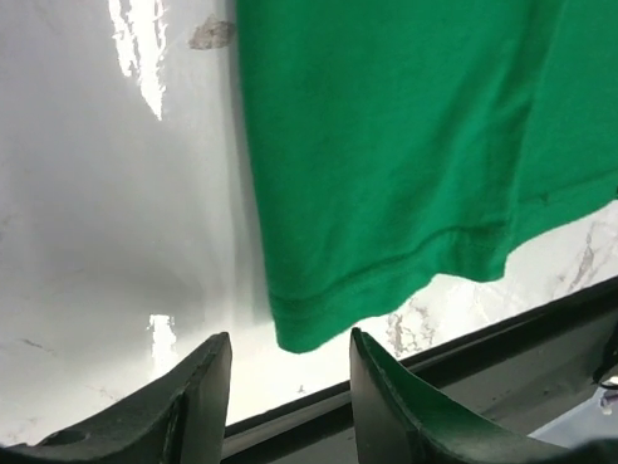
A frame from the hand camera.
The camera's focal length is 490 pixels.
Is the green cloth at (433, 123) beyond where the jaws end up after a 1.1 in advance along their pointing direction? Yep
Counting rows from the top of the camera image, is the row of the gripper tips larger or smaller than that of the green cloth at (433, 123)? Larger
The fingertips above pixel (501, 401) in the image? Yep
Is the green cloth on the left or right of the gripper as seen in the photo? Right
